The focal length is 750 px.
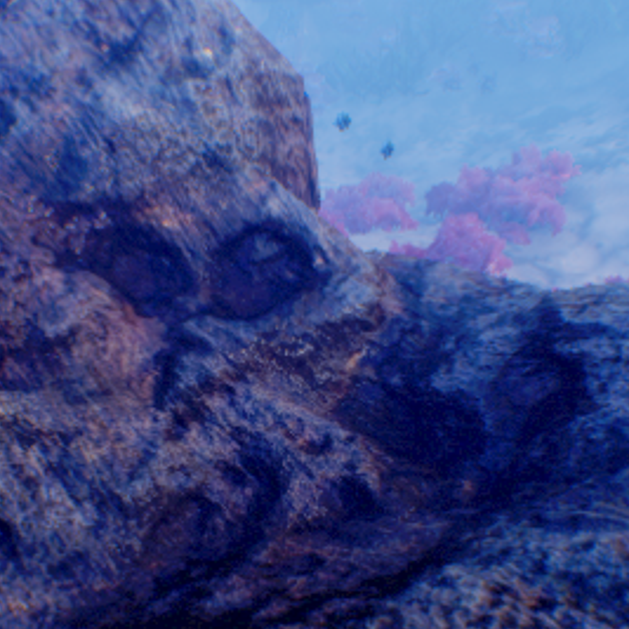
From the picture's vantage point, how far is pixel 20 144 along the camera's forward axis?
4.83 m

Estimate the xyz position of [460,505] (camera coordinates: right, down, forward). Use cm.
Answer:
(74, 99, 380)

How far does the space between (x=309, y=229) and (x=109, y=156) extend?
1.34 metres

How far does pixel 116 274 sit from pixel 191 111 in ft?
3.87

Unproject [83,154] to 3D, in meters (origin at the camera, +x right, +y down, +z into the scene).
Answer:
(-1.46, -0.97, 4.86)

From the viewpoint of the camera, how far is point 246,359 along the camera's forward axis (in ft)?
14.6

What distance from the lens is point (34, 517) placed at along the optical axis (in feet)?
11.7

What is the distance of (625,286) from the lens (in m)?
4.38

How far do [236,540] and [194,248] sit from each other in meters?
2.05

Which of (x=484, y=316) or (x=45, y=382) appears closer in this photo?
(x=45, y=382)

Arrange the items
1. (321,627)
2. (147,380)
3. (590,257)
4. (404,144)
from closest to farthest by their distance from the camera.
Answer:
(321,627)
(147,380)
(590,257)
(404,144)

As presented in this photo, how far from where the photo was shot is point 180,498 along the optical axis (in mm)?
3857

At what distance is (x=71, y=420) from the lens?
400cm

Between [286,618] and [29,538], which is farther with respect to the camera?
[29,538]

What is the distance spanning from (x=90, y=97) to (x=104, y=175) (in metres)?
0.46

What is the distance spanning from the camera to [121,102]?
483 centimetres

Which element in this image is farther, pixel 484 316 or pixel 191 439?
pixel 484 316

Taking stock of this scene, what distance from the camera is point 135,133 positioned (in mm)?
4856

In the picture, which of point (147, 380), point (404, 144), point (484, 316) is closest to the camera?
point (147, 380)

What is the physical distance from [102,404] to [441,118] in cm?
1667

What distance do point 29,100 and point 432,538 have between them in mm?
3640

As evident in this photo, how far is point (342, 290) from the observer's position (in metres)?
4.78

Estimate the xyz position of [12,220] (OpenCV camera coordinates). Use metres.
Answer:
(-1.78, -0.53, 4.49)
